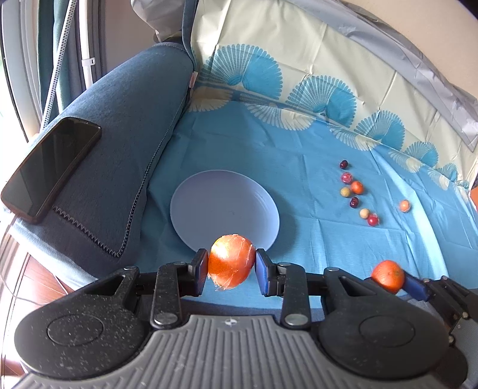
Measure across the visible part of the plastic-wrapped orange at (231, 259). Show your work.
Actual size ≈ 3.7 cm
Opposite edges: (230, 289), (233, 234)
Size in the image = √((233 − 230)² + (289 − 234)²) = 55 px
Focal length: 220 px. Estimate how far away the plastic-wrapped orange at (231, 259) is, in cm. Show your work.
Depth = focal length × actual size / size in the image = 220 × 3.7 / 55 = 14.8 cm
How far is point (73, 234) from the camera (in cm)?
20.2
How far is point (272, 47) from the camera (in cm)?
57.1
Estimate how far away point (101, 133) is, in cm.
26.4
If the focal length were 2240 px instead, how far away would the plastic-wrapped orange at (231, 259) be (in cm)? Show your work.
Depth = focal length × actual size / size in the image = 2240 × 3.7 / 55 = 150.7 cm
